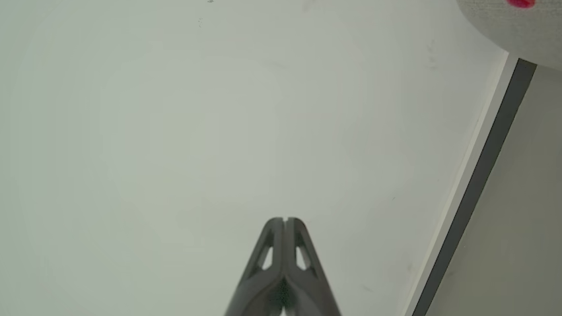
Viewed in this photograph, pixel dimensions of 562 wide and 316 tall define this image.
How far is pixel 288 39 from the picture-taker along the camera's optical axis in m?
0.57

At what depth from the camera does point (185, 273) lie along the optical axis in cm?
74.6

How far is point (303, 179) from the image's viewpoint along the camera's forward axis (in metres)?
0.66

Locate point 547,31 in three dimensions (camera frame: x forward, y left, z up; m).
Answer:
(0.235, -0.190, 0.091)

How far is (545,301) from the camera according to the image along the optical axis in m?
0.50

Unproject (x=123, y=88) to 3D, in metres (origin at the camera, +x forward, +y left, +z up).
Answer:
(0.590, 0.275, 0.120)

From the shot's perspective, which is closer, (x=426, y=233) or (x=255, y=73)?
(x=255, y=73)

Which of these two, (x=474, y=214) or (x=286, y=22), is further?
(x=474, y=214)

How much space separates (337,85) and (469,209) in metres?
0.40

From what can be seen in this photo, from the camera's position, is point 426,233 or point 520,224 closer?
point 520,224

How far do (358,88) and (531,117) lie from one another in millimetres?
330

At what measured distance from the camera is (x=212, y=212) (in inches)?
26.93

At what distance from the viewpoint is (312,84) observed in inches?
23.36

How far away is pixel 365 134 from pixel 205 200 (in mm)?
348

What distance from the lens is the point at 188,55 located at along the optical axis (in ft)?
1.88

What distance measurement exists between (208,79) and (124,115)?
16.9 cm

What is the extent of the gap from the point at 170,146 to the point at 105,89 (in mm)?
142

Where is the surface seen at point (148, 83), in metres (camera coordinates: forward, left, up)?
(0.589, 0.229, 0.127)

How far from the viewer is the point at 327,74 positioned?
1.930ft

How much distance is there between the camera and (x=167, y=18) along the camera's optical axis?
553 mm

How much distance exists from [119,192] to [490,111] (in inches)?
29.34
